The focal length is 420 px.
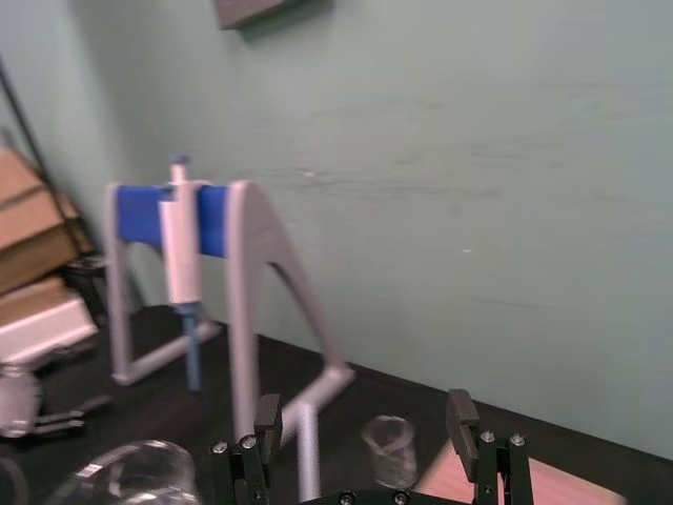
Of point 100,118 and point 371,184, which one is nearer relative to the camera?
point 371,184

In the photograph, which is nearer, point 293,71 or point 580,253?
point 580,253

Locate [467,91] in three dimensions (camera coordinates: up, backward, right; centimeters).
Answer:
(23.5, -57.6, 17.7)

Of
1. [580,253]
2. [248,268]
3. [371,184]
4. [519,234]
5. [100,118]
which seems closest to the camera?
[248,268]

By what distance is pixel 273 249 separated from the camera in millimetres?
399

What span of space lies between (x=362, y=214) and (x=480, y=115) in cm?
27.8

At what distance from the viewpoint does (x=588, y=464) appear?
35.3 centimetres

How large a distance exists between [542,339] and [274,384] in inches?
16.69

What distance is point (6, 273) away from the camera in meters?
1.464

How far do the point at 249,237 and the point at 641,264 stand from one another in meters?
0.495

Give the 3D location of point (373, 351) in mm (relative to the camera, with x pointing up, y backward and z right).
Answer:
(-203, -910, 73)

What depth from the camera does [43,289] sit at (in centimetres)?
147.3

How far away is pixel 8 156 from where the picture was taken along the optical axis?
1.435m

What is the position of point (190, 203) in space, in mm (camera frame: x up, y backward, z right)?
(54, -401, -145)

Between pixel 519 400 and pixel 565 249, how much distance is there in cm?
30.2

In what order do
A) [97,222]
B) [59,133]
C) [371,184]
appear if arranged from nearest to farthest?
[371,184]
[59,133]
[97,222]

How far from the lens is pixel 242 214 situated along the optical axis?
36.6 cm

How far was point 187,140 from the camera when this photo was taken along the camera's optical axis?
1.021 m

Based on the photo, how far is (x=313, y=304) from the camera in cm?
45.2

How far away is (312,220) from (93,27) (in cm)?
82.8

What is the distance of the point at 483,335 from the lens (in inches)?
28.35

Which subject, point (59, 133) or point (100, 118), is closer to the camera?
point (100, 118)

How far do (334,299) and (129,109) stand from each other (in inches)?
31.00
